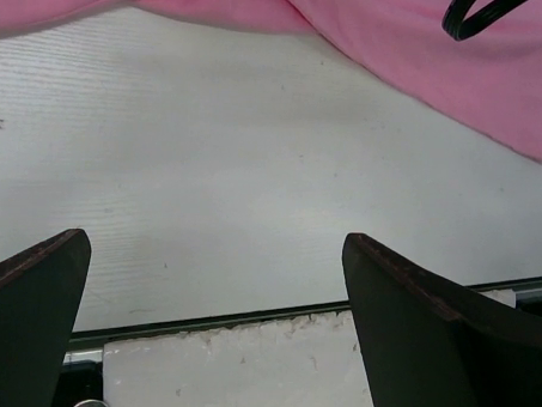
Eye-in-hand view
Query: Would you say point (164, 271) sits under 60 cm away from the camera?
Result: yes
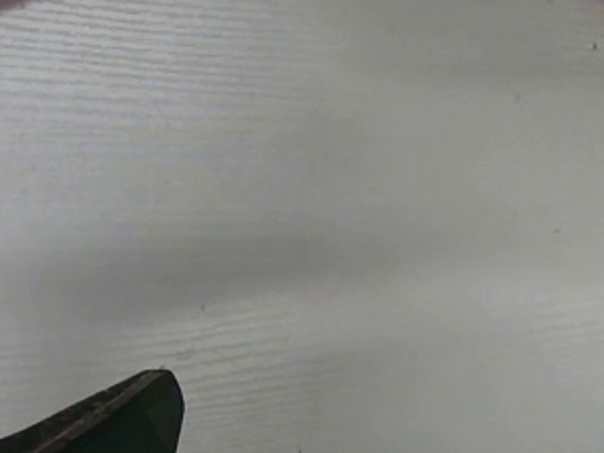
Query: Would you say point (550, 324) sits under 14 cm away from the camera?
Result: no
